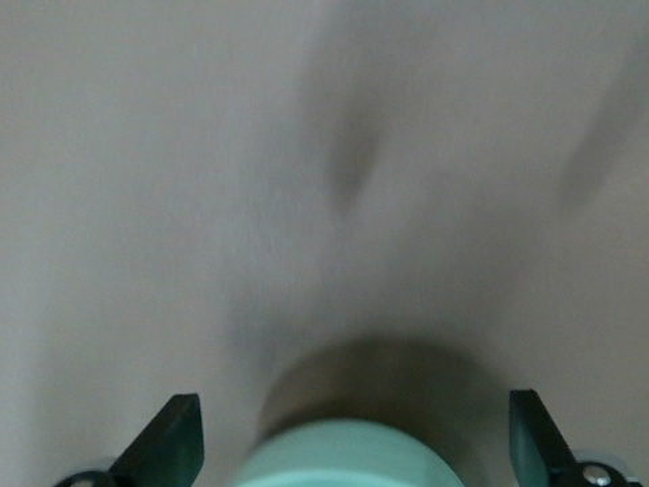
For the fingers to line up with the green bowl at pixel (333, 475), the hand should shift one centimetre left.
The vertical component of the green bowl at pixel (333, 475)'s offset from the gripper axis, in the wrist image, is four centimetres down.
The estimated depth of the green bowl at pixel (333, 475) from the camera is eighteen centimetres.
